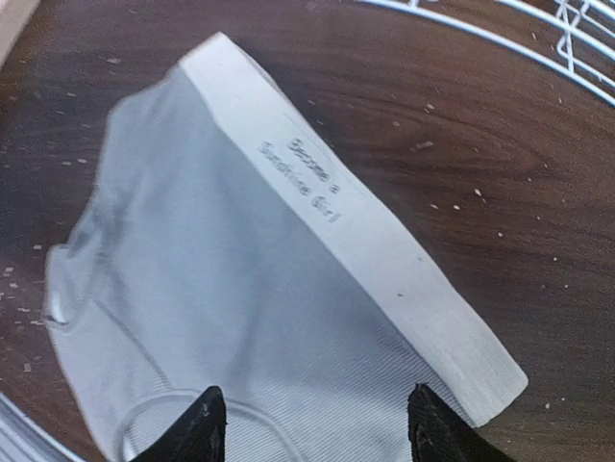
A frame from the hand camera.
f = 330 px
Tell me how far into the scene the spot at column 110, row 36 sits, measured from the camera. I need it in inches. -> 8.6 inches
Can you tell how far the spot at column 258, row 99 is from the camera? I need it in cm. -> 18.3 centimetres
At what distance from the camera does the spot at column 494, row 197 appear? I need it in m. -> 0.160 metres
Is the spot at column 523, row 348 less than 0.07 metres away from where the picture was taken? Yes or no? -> no
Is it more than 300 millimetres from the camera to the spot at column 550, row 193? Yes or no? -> no
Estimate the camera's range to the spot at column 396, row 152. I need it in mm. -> 171 millimetres
